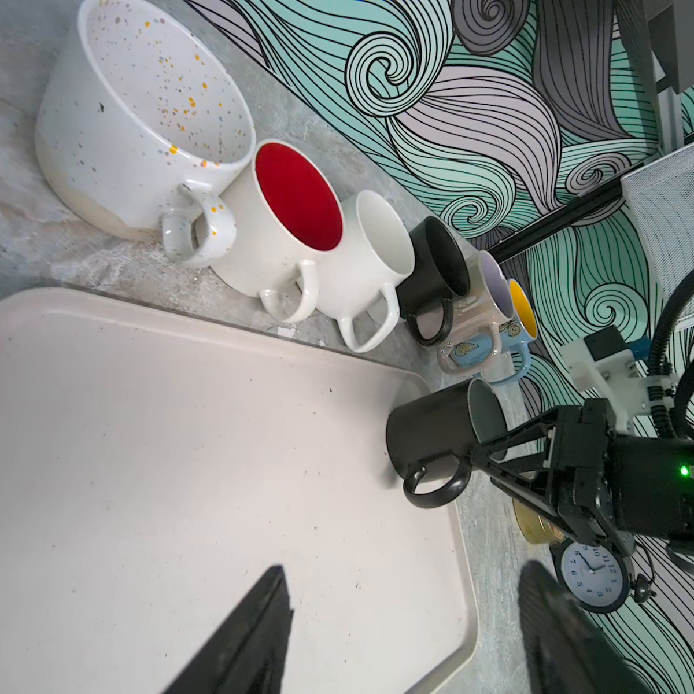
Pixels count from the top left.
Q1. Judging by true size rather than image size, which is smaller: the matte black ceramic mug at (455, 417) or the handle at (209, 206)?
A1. the handle

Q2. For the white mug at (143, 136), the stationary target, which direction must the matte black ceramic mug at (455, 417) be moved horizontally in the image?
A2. left

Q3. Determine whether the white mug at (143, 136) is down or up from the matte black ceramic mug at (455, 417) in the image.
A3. up

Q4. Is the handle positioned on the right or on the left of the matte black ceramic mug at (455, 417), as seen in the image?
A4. left

